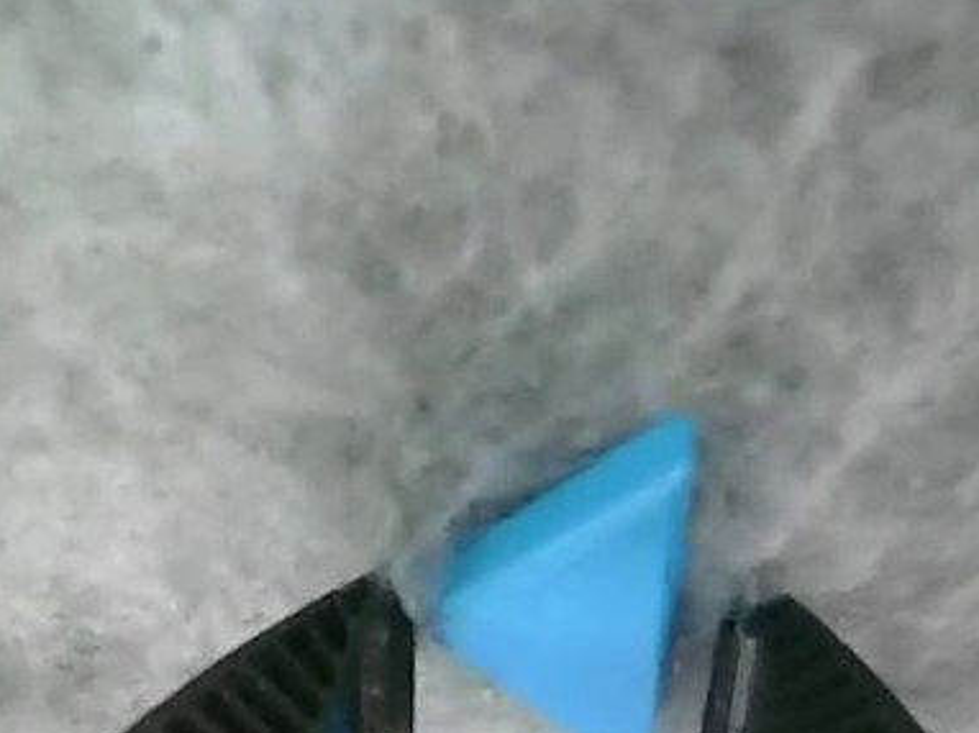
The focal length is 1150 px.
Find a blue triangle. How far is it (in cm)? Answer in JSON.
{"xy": [575, 580], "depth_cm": 10.6}
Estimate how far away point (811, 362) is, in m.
0.10
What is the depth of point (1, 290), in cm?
9.6
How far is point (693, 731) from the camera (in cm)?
12.6
